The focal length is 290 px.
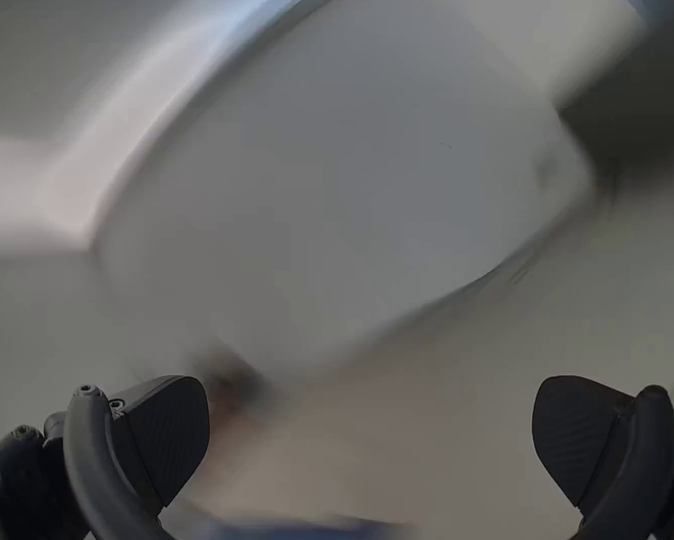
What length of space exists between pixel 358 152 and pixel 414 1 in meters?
0.971

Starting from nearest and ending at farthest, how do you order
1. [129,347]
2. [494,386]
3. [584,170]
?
[494,386], [584,170], [129,347]

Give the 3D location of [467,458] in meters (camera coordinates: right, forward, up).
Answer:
(0.222, 0.419, -0.351)

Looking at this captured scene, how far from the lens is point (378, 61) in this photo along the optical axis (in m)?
1.221

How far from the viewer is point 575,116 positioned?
98.7cm

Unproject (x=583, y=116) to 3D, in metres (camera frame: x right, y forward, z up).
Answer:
(1.260, 0.955, 0.766)

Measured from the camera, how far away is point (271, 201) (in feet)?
5.016

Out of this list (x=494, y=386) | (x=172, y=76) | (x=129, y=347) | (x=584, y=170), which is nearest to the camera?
(x=494, y=386)

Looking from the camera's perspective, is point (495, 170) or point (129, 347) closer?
point (495, 170)

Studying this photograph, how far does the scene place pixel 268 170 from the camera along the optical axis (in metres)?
1.501

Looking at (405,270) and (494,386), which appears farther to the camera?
(405,270)

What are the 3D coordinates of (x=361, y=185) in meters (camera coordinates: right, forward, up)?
(0.117, 1.383, 0.419)

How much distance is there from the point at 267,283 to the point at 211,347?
1.709ft

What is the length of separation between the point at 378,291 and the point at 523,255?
0.730m

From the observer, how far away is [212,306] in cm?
176.9

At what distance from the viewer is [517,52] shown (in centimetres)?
99.5

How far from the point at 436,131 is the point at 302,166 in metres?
0.714

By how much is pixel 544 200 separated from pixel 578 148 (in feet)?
1.183

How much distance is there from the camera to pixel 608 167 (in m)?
0.970

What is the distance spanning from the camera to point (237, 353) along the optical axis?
1.787m

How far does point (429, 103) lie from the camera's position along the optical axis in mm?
1205

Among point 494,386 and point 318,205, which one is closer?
point 494,386

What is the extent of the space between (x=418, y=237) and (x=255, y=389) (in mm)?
1424
